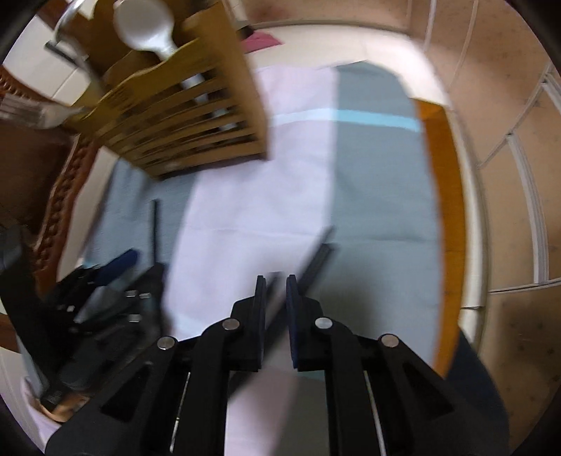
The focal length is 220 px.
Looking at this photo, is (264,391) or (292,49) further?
(292,49)

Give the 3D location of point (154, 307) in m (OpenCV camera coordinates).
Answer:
(-0.091, 0.059, 0.134)

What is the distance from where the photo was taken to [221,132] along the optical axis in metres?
0.151

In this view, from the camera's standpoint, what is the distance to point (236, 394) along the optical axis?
133 mm

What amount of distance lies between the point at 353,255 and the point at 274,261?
5.8cm

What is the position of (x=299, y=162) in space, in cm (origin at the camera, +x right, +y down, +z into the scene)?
(1.8, -5.6, 17.8)

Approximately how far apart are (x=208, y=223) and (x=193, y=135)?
0.250 ft

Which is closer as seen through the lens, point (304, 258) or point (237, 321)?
point (237, 321)

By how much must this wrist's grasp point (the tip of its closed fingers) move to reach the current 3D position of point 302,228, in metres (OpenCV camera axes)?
(0.017, -0.036, 0.032)

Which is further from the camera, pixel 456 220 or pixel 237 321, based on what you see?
pixel 456 220

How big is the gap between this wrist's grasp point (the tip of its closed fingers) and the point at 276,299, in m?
0.025

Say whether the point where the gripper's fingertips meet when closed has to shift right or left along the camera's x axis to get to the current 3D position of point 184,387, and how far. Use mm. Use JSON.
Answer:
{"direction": "left", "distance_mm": 35}

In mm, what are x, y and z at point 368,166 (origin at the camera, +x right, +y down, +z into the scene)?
(75, -51, 163)

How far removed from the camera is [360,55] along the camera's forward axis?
789 mm

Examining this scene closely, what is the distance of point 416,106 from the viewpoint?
0.174 metres

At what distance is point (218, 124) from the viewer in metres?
0.138

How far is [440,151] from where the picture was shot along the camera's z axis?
6.09 inches

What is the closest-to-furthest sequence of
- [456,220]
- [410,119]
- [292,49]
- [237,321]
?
1. [237,321]
2. [456,220]
3. [410,119]
4. [292,49]

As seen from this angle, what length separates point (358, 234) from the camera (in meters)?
0.150

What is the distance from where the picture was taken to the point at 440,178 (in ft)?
0.486

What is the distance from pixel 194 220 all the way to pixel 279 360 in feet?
0.453

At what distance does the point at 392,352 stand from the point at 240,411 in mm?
146

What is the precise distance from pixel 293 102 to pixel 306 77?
49 millimetres

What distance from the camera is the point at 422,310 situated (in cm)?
12.0

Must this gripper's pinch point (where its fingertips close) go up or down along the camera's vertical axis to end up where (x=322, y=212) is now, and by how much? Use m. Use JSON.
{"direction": "up", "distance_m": 0.048}

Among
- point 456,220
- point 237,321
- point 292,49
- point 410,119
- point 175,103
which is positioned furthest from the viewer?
point 292,49

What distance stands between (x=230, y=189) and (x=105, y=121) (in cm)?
12.9
